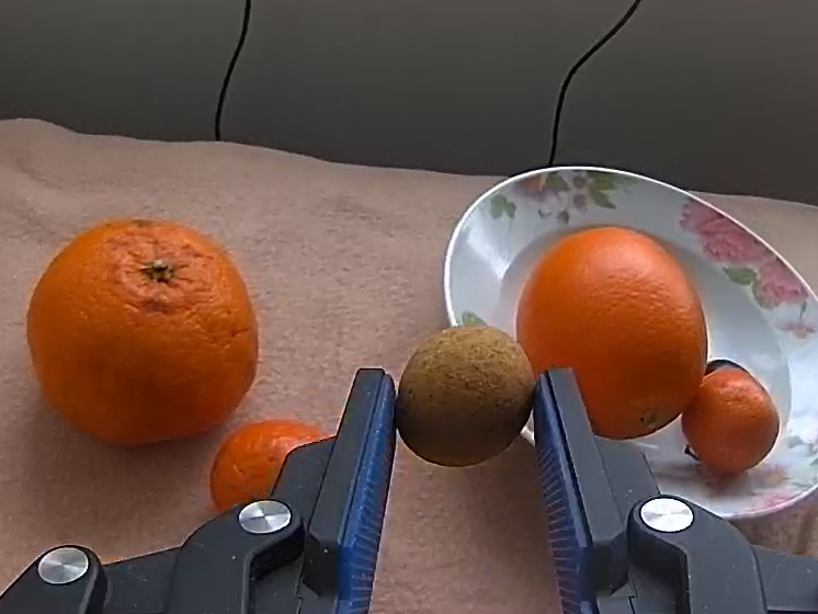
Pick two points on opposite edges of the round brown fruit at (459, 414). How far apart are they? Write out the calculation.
Real size ≈ 2.6 cm
Endpoints: (447, 466), (482, 325)
Apparent size = sqrt((482 - 447)^2 + (466 - 325)^2) = 145 px
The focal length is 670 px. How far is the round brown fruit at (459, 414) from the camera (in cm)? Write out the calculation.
Distance = focal length * real size / apparent size = 670 * 2.6 / 145 = 12.0 cm
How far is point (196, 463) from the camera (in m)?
0.186
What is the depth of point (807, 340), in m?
0.268
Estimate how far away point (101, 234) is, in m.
0.181
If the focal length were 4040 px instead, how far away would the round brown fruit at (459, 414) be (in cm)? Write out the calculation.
Distance = focal length * real size / apparent size = 4040 * 2.6 / 145 = 72.4 cm
